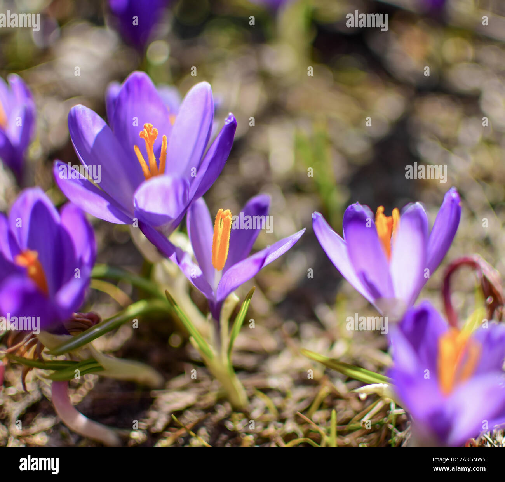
teleop here, will the crocus petal at pixel 409,254 fit between the pads at 2 cm open? Yes or no?
Answer: Yes.
How wide should I open the fingers to get around the grass blade at pixel 111,324?
Answer: Roughly 0.4 cm.
Figure out the length of the yellow-orange anther at pixel 456,359.
Answer: Roughly 1.7 cm.
Determine the length of the crocus petal at pixel 409,254.
Answer: Roughly 3.1 cm.
